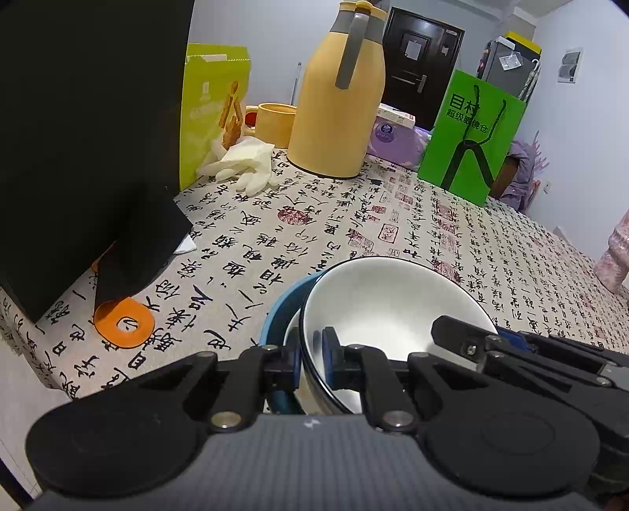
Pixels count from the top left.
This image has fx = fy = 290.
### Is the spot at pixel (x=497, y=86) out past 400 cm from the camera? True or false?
false

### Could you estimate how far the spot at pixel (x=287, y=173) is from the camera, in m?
The depth is 0.47 m.

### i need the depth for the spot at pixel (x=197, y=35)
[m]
I'd say 2.35 m.

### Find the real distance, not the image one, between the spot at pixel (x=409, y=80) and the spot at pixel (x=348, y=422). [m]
It's about 4.96 m.

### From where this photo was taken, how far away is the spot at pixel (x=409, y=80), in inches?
150 in.

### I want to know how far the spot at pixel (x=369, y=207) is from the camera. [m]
It's roughly 0.44 m from the lens.

